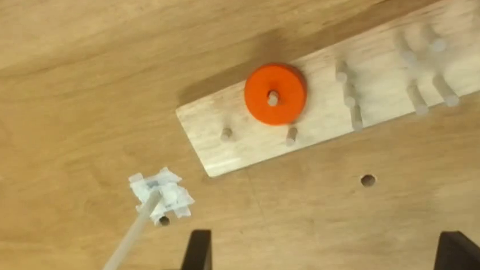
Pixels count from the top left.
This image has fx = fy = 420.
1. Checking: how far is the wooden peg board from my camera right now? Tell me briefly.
The wooden peg board sits about 257 millimetres away.
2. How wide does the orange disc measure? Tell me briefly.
Around 36 millimetres across.
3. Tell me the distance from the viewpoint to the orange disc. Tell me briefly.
Maybe 244 millimetres.
